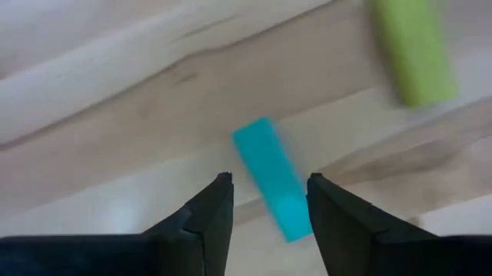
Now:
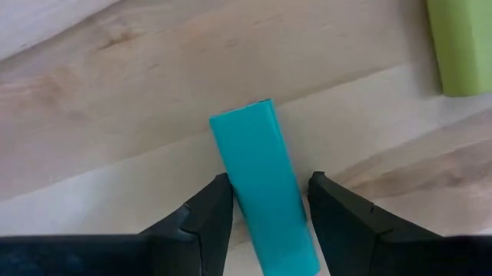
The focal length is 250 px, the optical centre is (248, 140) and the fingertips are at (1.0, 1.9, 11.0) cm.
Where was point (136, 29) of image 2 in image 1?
[198, 71]
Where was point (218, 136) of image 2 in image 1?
[238, 145]
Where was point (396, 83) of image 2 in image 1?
[370, 100]
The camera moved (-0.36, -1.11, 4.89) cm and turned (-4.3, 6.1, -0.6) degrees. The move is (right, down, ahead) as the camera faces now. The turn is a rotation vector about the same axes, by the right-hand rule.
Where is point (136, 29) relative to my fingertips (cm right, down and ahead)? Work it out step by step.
Match in image 1: (198, 71)
Lens distortion: small
Without the rotation = (198, 71) rotated by (4.3, -6.1, 0.6) degrees = (169, 47)
Disparity in x = 169 - 136 = 33 px
Pixels from centre = 169 - 248 = -79 px
Depth = (focal length · move right - pixels from centre · move ahead) / disparity = (250 · (-0.36) - (-79) · 4.89) / 33 = (-90 - (-386.31)) / 33 = 296.31 / 33 = 9.0 cm
Right of the camera = (x - centre x) · depth / focal length = (136 - 248) · 9.0 / 250 = -4.0 cm
Down from the camera = (y - centre y) · depth / focal length = (29 - 140) · 9.0 / 250 = -4.0 cm
From the fingertips = (right, down, depth) - fingertips = (-4.0, -4.0, 9.0) - (1.0, 1.9, 11.0) = (-5.0, -5.9, -2.0) cm
Between the fingers? no
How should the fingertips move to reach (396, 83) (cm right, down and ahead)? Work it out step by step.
Match in image 1: (370, 100)
Lens distortion: small
Without the rotation = (370, 100) rotated by (4.3, -6.1, 0.6) degrees = (341, 84)
Disparity in x = 341 - 396 = -55 px
Pixels from centre = 341 - 248 = 93 px
Depth = (focal length · move right - pixels from centre · move ahead) / disparity = (250 · (-0.36) - 93 · 4.89) / (-55) = (-90 - 454.77) / (-55) = -544.77 / (-55) = 9.9 cm
Right of the camera = (x - centre x) · depth / focal length = (396 - 248) · 9.9 / 250 = 5.9 cm
Down from the camera = (y - centre y) · depth / focal length = (83 - 140) · 9.9 / 250 = -2.3 cm
From the fingertips = (right, down, depth) - fingertips = (5.9, -2.3, 9.9) - (1.0, 1.9, 11.0) = (4.9, -4.2, -1.1) cm
Between the fingers? no
